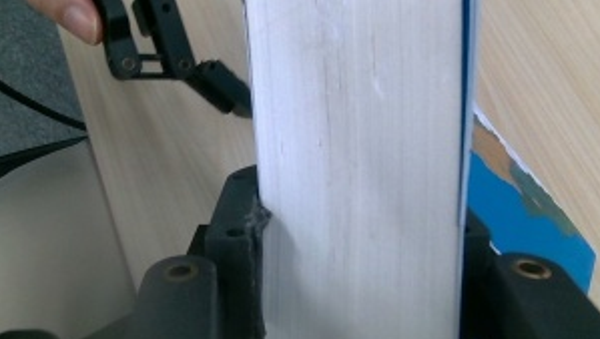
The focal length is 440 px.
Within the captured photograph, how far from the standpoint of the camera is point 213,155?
0.285 metres

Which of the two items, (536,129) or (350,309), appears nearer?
(350,309)

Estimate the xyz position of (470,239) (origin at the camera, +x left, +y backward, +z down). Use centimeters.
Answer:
(-3.1, -8.0, 1.3)

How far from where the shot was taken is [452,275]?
0.079 meters

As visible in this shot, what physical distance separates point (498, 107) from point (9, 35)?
3.885 feet

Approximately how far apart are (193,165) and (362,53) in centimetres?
22.3

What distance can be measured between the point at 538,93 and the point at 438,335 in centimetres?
27.9

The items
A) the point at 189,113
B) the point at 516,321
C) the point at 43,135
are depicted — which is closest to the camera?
the point at 516,321

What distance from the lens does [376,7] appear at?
74mm

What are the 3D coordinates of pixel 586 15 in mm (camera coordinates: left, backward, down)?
(-214, -328, -115)

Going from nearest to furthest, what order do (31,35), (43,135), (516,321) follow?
(516,321), (43,135), (31,35)

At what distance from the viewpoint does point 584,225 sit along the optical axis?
0.278m

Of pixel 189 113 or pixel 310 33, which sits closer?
pixel 310 33

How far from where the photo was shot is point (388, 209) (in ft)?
0.257

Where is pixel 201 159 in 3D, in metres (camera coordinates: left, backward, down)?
(0.064, -0.284, -0.007)

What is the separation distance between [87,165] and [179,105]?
0.102 metres

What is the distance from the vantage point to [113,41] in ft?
0.560

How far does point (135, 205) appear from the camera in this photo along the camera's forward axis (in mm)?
273

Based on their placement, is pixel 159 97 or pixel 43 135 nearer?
pixel 159 97

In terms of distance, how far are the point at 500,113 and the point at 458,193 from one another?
252 millimetres

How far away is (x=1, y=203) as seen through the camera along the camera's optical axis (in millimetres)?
327

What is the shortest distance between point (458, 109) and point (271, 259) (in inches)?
1.73

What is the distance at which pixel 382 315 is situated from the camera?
8.1 centimetres
